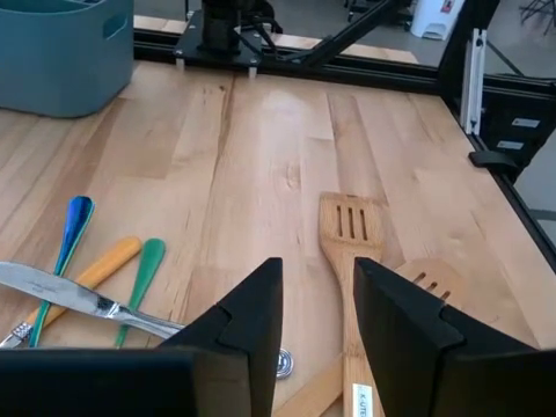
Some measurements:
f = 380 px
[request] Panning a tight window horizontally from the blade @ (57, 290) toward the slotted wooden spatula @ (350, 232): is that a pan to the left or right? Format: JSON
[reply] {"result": "right"}
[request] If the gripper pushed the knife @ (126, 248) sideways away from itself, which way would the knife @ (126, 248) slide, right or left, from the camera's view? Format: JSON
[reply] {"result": "left"}
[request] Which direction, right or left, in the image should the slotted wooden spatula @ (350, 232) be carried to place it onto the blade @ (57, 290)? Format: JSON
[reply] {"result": "left"}
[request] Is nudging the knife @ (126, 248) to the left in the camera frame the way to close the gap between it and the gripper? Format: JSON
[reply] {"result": "no"}
